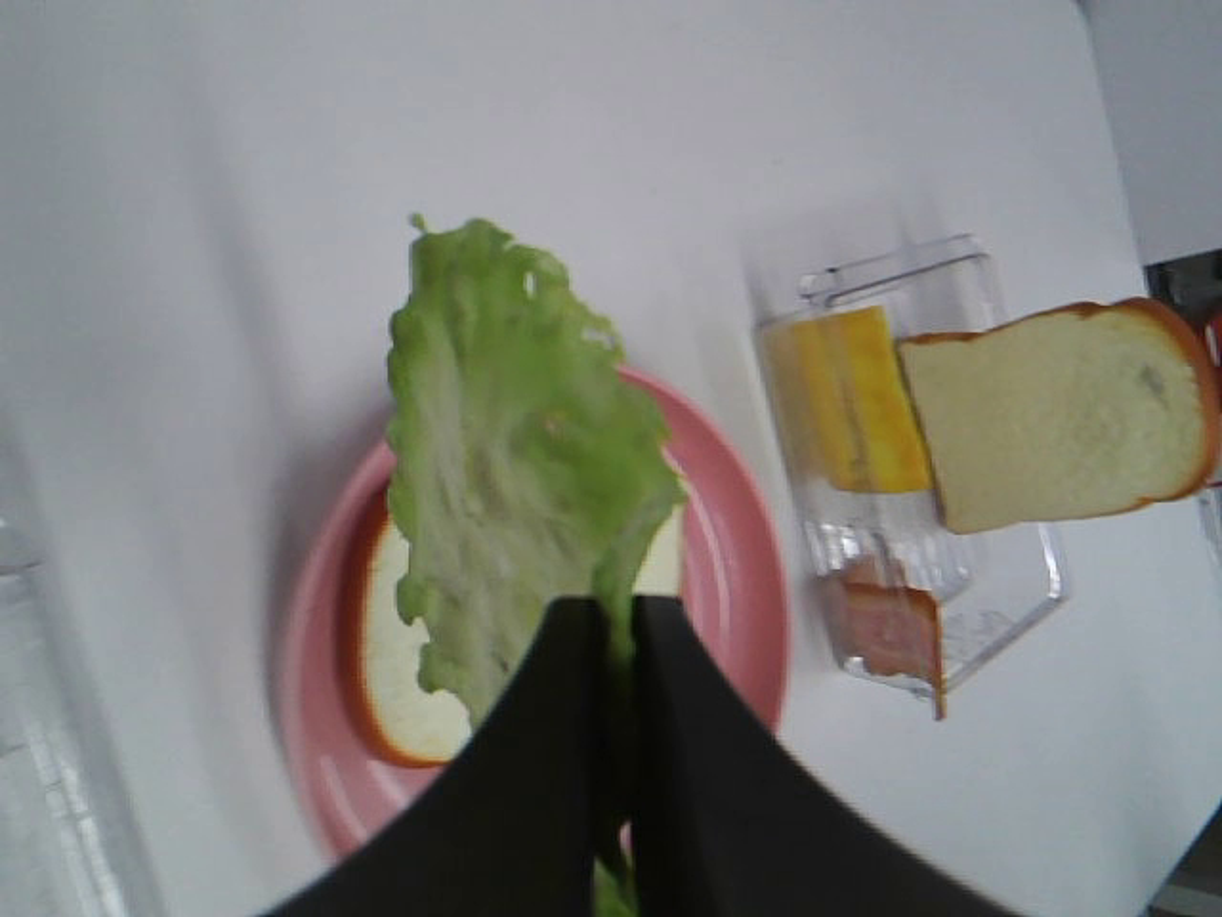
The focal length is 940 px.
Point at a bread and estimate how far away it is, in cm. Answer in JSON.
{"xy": [1072, 411], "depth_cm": 44.9}
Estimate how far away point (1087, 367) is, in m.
0.441
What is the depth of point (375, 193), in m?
0.343
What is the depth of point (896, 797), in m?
0.475
